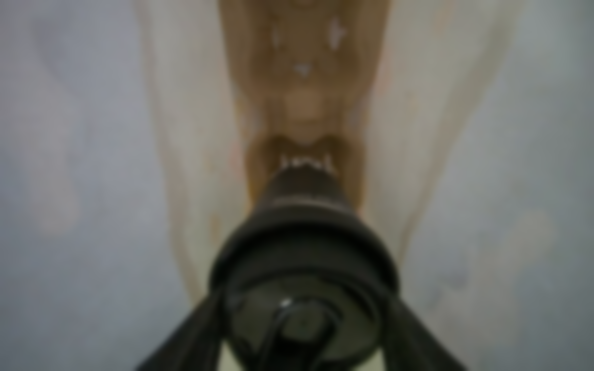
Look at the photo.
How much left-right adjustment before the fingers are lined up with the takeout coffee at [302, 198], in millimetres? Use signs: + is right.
+2
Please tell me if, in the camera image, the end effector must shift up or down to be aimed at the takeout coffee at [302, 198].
up
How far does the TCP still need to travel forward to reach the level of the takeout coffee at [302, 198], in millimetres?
20
